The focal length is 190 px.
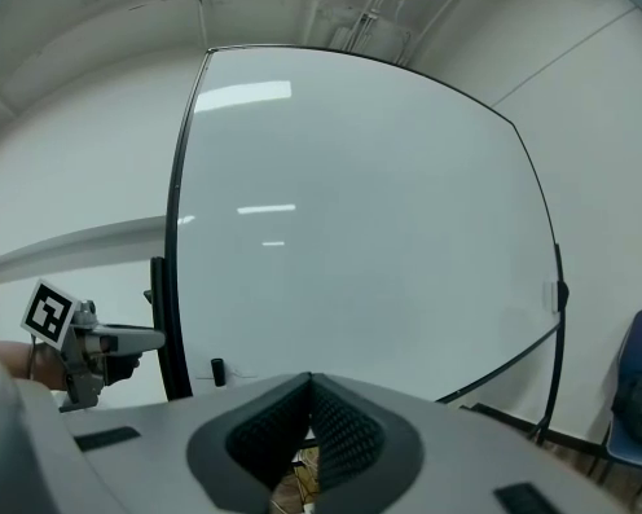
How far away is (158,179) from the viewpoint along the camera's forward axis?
2.327 ft

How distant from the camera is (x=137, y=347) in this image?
17.2 cm

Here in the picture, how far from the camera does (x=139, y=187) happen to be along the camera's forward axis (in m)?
0.673

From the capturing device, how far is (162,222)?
72.7 cm

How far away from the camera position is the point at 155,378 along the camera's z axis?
0.647m

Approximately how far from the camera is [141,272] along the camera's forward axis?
731 millimetres

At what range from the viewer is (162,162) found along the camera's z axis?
0.726m
